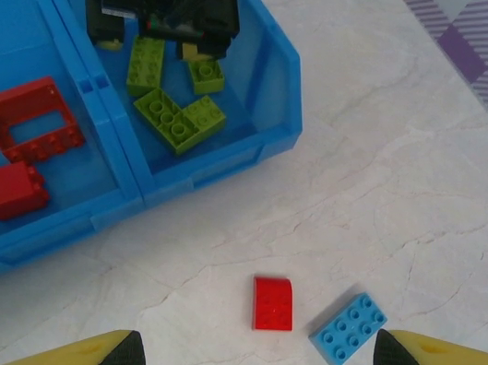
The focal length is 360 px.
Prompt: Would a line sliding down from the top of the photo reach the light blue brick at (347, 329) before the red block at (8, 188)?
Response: No

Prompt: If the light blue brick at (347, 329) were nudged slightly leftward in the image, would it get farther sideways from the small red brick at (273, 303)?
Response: No

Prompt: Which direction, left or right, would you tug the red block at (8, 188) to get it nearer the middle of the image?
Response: Right

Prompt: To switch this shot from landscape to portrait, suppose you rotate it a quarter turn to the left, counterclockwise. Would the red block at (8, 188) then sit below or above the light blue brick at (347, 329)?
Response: Below

